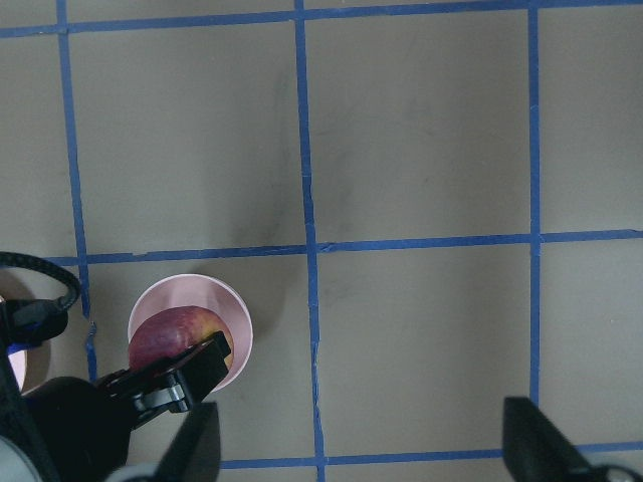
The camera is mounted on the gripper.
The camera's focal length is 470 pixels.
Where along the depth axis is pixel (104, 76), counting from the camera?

I'd estimate 47.4 centimeters.

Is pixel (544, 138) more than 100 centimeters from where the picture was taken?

nope

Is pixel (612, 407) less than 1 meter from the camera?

yep

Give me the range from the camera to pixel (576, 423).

The camera is 51.2 centimeters from pixel (576, 423).

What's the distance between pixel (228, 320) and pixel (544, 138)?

Looks like 37.0 centimeters.

